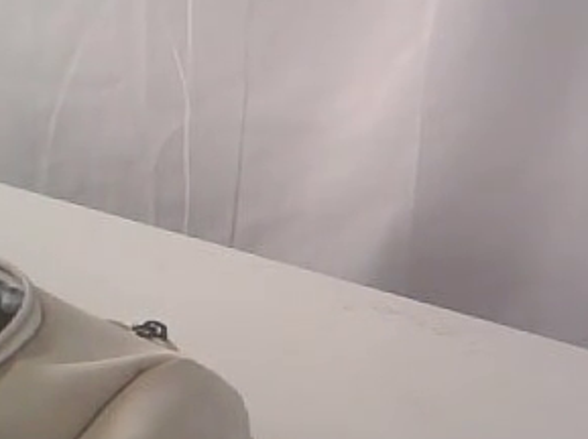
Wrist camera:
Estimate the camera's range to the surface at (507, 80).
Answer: 76.6 cm
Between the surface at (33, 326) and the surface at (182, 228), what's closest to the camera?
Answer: the surface at (33, 326)
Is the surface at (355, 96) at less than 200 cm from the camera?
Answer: yes
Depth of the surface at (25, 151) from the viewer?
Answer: 98.8 cm
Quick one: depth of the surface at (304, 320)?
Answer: 74.4 cm
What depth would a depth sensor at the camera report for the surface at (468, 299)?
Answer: 85.4 cm
